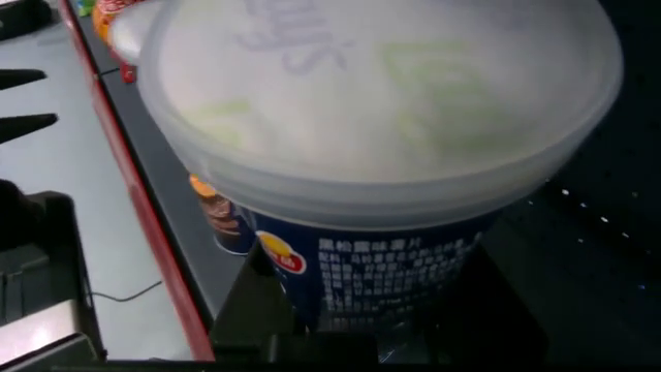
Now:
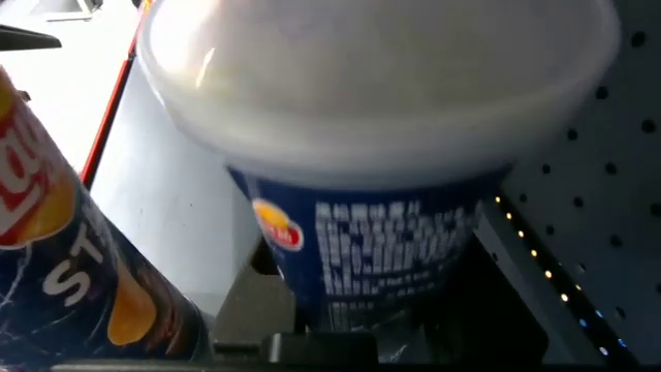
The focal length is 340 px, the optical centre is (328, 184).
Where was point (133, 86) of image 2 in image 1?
[125, 97]
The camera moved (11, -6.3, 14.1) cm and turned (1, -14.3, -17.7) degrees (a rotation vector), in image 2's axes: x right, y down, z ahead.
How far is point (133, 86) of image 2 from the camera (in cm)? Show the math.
Same point in image 1: (125, 97)
Lens distortion: small
Without the rotation = (125, 97) rotated by (-1, 14.3, 17.7) degrees = (257, 72)
Parallax in x = 257 - 133 = 124 px
Pixels from centre = 257 - 328 = -71 px
Depth = (focal length * move right - pixels from centre * move ahead) / parallax = (340 * 11 - (-71) * 14.1) / 124 = (3740 - (-1001.1)) / 124 = 4741.1 / 124 = 38.2 cm
